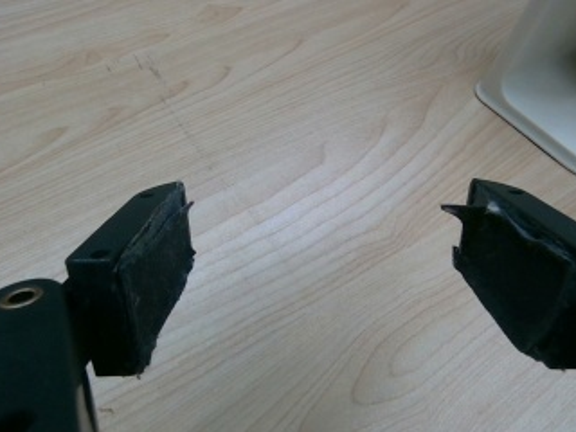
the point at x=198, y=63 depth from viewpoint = 28.2 centimetres.
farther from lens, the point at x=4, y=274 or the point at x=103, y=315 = The point at x=4, y=274.
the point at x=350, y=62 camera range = 29.1 centimetres.
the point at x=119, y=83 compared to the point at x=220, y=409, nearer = The point at x=220, y=409.
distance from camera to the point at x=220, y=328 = 18.4 centimetres.
